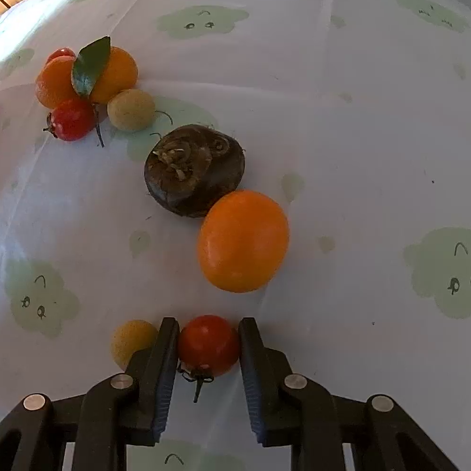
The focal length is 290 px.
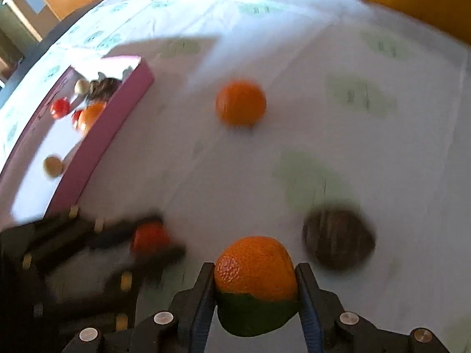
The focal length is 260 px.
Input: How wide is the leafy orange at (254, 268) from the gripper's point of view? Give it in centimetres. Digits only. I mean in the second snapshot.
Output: 3.3
